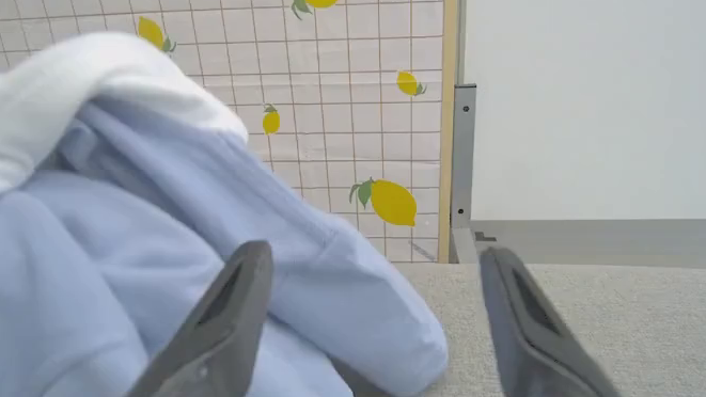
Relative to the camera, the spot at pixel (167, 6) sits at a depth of 33.4in.
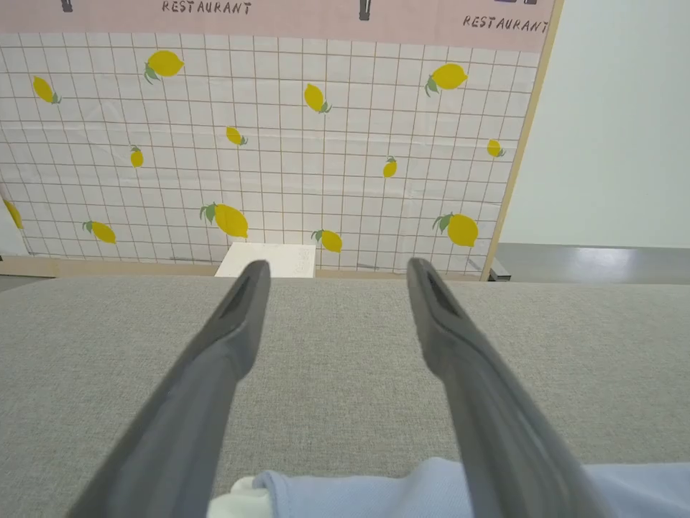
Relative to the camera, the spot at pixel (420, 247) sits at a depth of 36.8in.
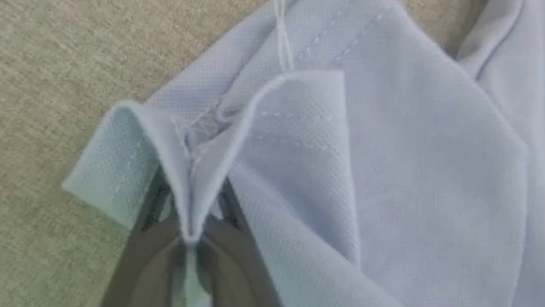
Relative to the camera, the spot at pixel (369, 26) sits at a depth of 5.0in.
